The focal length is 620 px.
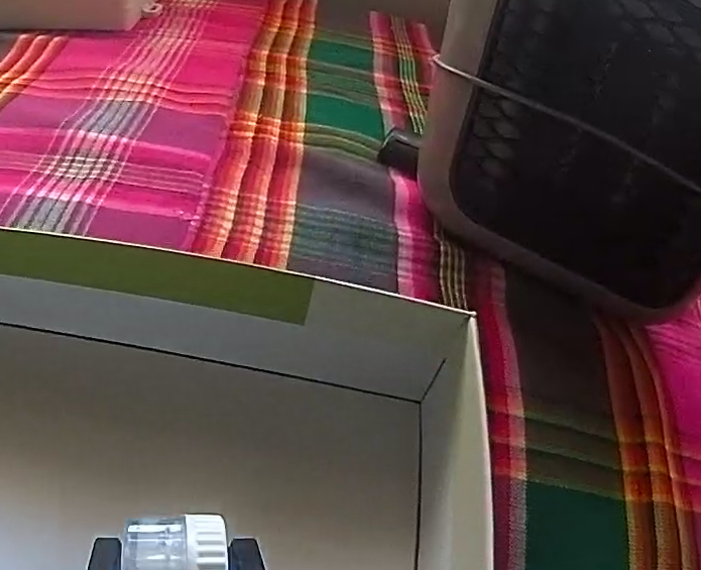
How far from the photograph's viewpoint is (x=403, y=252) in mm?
214

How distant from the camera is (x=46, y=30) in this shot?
0.304 meters

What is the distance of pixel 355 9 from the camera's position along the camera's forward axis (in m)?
0.413

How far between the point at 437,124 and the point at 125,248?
0.114m

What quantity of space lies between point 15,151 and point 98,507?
155mm

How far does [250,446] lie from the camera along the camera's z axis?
0.142 meters

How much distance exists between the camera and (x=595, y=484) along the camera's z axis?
165mm

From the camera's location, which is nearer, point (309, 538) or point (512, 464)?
point (309, 538)

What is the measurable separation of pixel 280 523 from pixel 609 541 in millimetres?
95

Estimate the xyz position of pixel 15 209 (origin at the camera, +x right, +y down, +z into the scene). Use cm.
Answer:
(-10.9, -2.9, 18.6)

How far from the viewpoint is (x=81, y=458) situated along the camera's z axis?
128 millimetres

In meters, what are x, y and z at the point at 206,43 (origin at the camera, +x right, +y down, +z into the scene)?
(-0.070, -0.134, 0.317)

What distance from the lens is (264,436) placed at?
145 mm

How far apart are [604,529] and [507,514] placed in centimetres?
3.3

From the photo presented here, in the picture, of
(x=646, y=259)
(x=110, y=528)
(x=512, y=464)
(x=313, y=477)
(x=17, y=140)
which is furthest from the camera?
(x=17, y=140)

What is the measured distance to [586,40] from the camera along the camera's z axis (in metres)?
0.165

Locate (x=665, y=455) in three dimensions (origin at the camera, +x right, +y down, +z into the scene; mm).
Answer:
(107, 48, 181)

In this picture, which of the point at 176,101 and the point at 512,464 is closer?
the point at 512,464

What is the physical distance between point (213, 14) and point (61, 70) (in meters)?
0.119

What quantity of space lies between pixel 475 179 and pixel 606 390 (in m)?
0.080

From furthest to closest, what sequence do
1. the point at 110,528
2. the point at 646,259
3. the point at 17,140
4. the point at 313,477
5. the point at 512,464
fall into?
the point at 17,140 → the point at 646,259 → the point at 512,464 → the point at 313,477 → the point at 110,528

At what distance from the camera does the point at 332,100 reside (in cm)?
29.1

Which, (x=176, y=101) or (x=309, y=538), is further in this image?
(x=176, y=101)
